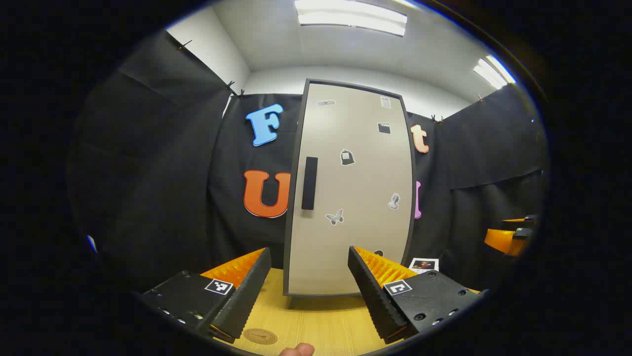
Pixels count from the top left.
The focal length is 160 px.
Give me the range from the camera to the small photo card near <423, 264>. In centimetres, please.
54.1 cm
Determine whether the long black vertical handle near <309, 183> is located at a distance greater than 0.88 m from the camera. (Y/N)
N
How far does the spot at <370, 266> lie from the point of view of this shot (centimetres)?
10.7 cm
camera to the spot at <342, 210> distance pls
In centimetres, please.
40.5 cm
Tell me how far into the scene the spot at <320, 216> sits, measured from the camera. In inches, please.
15.8 in
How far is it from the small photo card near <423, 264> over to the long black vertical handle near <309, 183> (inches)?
29.4 in
